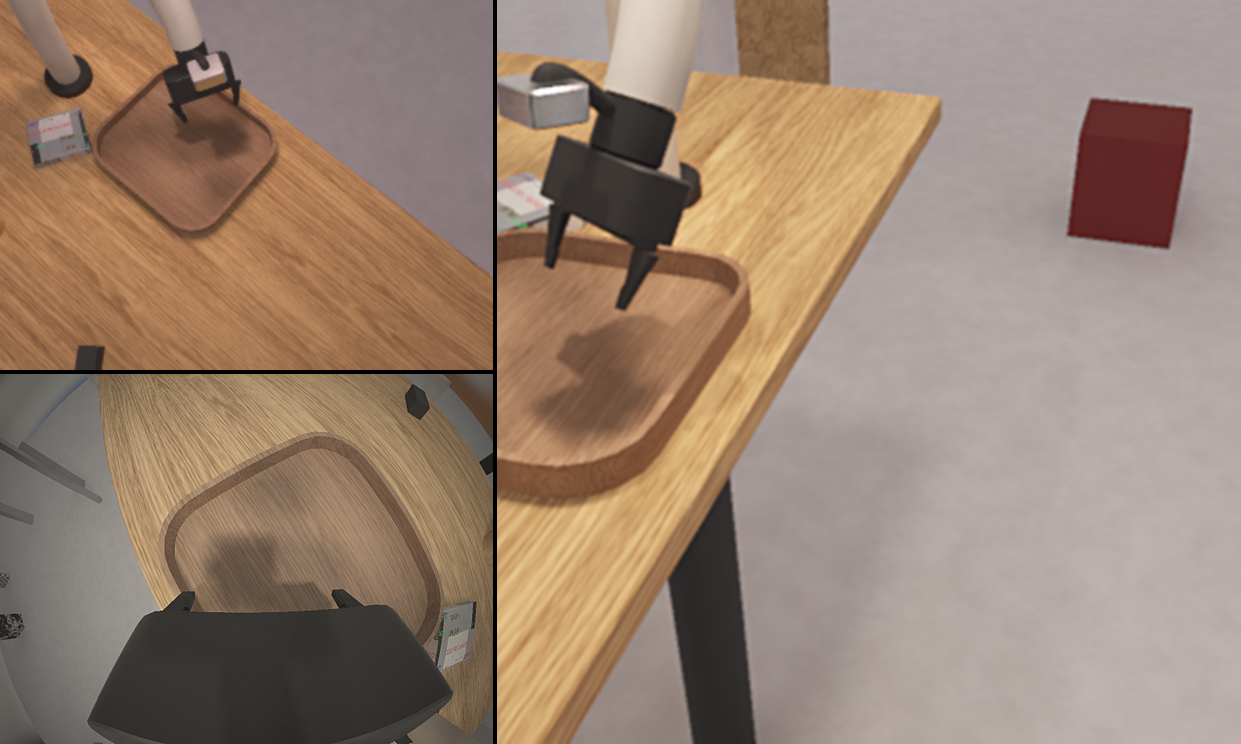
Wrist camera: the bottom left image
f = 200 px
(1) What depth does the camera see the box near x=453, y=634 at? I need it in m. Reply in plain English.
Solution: The camera is 0.150m from the box near x=453, y=634.
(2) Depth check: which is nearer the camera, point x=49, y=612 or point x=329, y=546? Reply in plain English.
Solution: Point x=329, y=546 is nearer.
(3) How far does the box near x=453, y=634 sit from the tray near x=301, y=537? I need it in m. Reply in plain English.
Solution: That's roughly 0.255m.
